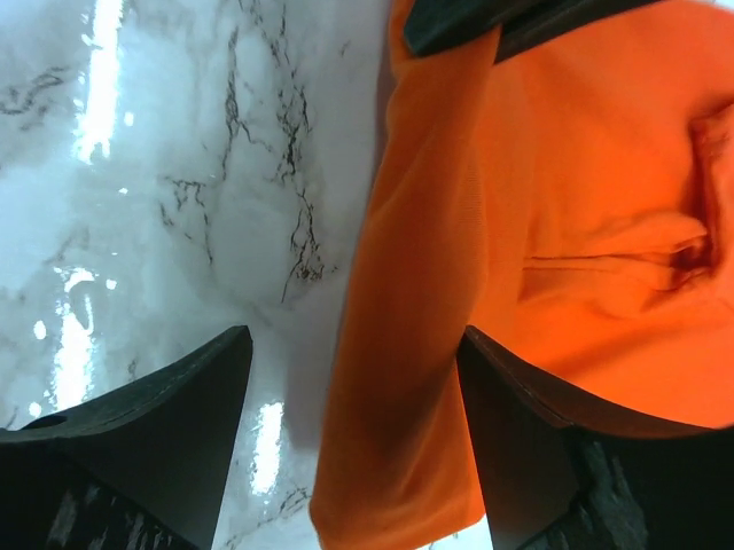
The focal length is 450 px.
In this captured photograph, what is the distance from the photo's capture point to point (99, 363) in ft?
0.473

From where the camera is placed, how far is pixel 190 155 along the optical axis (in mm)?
144

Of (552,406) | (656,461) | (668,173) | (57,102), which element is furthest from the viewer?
(668,173)

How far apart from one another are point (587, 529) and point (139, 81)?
0.520 ft

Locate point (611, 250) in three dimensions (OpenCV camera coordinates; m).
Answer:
(0.105, -0.012, 0.195)

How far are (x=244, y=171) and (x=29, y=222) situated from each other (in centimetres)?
6.5

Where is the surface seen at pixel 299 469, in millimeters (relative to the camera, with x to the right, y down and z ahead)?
(-27, 73, 172)

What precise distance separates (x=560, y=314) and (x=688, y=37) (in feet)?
0.441

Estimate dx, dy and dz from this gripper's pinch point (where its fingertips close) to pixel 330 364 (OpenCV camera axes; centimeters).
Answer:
(-0.9, 1.3, 2.1)

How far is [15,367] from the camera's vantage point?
0.137m

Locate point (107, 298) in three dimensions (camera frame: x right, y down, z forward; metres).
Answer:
(-0.084, 0.007, 0.142)

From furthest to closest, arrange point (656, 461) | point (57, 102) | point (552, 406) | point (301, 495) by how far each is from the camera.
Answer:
point (301, 495)
point (57, 102)
point (552, 406)
point (656, 461)

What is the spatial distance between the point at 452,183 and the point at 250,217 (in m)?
0.073

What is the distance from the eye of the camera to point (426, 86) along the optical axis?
0.355 ft

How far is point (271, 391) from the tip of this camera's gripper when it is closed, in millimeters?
40

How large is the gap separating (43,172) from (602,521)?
161mm

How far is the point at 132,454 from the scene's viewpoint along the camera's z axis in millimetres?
77

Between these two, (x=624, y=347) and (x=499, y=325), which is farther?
(x=624, y=347)

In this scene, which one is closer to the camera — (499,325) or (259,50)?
(259,50)

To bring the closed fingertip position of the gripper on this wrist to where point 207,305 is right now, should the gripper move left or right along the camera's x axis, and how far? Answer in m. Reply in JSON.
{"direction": "left", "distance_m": 0.049}

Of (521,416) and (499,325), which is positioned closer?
(521,416)

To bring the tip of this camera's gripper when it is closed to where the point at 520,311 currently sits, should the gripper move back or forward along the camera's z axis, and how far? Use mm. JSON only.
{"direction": "forward", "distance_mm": 35}

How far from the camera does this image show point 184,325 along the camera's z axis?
0.495 ft

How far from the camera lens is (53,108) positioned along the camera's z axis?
131mm

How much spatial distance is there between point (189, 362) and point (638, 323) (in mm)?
193

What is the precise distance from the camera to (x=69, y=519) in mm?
63

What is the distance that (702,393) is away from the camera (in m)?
0.224
